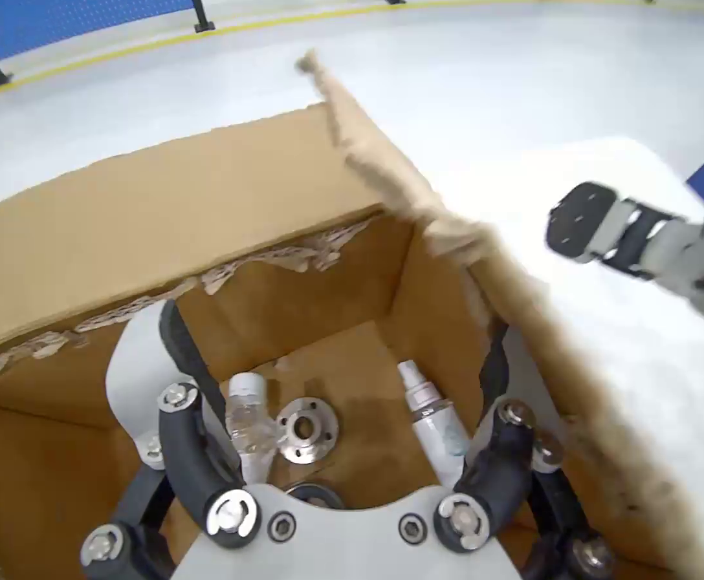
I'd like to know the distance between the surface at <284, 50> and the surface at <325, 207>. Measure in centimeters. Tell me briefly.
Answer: Around 231.0cm, point to point.
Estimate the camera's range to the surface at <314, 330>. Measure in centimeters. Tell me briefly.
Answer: About 28.4cm from the camera.
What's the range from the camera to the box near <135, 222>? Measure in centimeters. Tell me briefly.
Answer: Roughly 17.9cm.
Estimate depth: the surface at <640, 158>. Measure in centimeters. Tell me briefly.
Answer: Around 50.0cm.
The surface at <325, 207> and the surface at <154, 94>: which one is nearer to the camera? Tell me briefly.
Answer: The surface at <325, 207> is closer.
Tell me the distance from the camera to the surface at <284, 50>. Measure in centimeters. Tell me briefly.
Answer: Estimated at 194.8cm.
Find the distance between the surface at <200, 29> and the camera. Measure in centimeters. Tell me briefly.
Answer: Close to 207.1cm.
